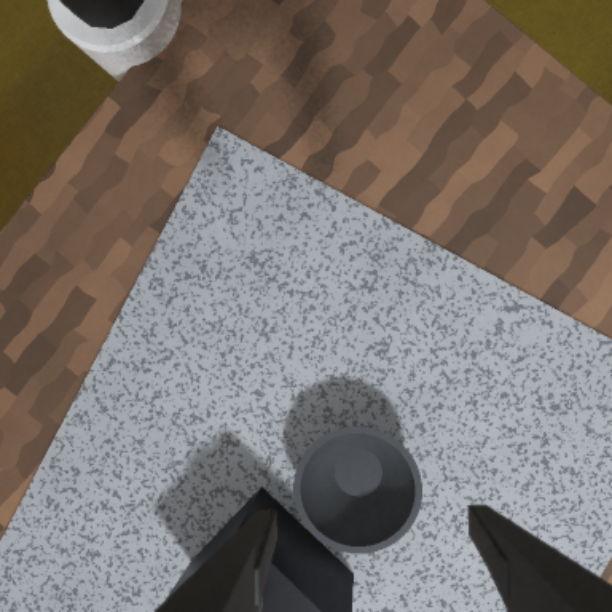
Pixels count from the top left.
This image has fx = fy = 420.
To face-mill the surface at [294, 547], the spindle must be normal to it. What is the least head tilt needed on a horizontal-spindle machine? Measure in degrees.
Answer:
0°
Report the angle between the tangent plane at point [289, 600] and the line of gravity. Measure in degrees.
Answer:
90°
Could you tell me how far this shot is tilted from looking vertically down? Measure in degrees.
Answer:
8°
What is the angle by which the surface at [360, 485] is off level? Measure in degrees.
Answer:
0°
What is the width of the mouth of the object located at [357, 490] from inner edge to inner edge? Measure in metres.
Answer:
0.078 m
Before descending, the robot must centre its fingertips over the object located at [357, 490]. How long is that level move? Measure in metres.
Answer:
0.058 m
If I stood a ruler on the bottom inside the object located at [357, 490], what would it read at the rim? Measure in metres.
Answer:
0.029 m
